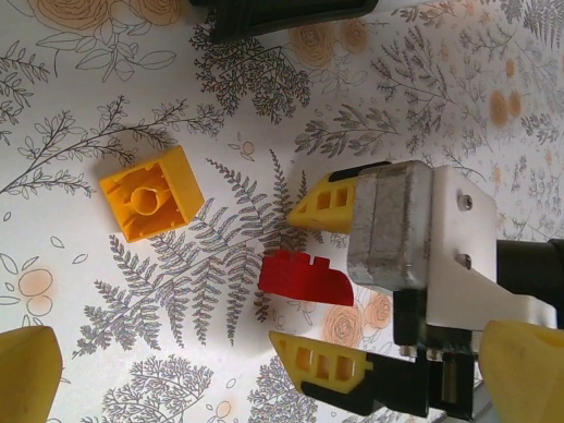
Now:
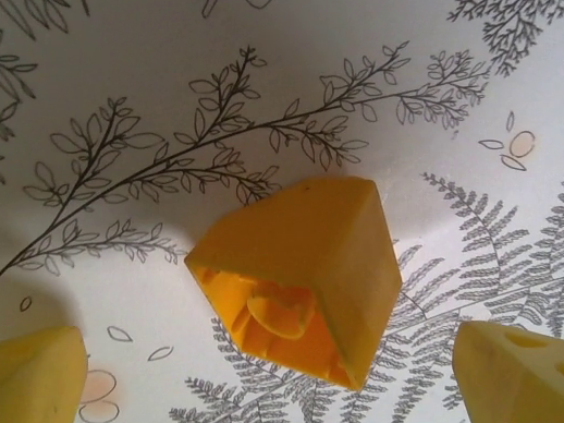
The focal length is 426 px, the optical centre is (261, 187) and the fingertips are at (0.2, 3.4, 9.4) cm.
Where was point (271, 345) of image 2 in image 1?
[144, 228]
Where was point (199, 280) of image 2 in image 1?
[106, 193]
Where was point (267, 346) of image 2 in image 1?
[142, 229]
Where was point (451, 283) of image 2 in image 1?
[236, 224]
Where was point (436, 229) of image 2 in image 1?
[219, 190]
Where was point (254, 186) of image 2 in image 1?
[127, 157]
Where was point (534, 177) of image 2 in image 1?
[259, 165]
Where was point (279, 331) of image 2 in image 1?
[147, 212]
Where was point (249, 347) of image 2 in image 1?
[133, 235]
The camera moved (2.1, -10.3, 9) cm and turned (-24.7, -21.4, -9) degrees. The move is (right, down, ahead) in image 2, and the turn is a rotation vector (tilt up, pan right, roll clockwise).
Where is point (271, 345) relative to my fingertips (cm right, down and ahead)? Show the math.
Same point in image 1: (144, 228)
Lens distortion: small
Corrected for the turn = (144, 228) rotated by (24.7, 21.4, 9) degrees = (316, 32)
Parallax in y = 32 − 345 = -313 px
Pixels from centre = 32 − 187 = -155 px
Depth = (focal length × move down − pixels from centre × move ahead) ÷ parallax = (426 × (-10.3) − (-155) × 9) ÷ (-313) = (-4387.8 − (-1395)) ÷ (-313) = -2992.8 ÷ (-313) = 9.6 cm
Right of the camera = (x − centre x) × depth ÷ focal length = (271 − 261) × 9.6 ÷ 426 = 0.2 cm
Down from the camera = (y − centre y) × depth ÷ focal length = (345 − 187) × 9.6 ÷ 426 = 3.6 cm
From the fingertips = (right, down, depth) − fingertips = (0.2, 3.6, 9.6) − (0.2, 3.4, 9.4) = (0.0, 0.2, 0.2) cm
Would the fingertips close on that exact spot? yes
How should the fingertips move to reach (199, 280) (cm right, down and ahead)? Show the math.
Same point in image 1: (106, 193)
Lens distortion: small
Corrected for the turn = (106, 193) rotated by (24.7, 21.4, 9) degrees = (283, -11)
Parallax in y = -11 − 280 = -291 px
Pixels from centre = -11 − 187 = -198 px
Depth = (focal length × move down − pixels from centre × move ahead) ÷ parallax = (426 × (-10.3) − (-198) × 9) ÷ (-291) = (-4387.8 − (-1782)) ÷ (-291) = -2605.8 ÷ (-291) = 9.0 cm
Right of the camera = (x − centre x) × depth ÷ focal length = (199 − 261) × 9.0 ÷ 426 = -1.3 cm
Down from the camera = (y − centre y) × depth ÷ focal length = (280 − 187) × 9.0 ÷ 426 = 2.0 cm
From the fingertips = (right, down, depth) − fingertips = (-1.3, 2.0, 9.0) − (0.2, 3.4, 9.4) = (-1.5, -1.4, -0.4) cm
Would the fingertips close on that exact spot? maybe
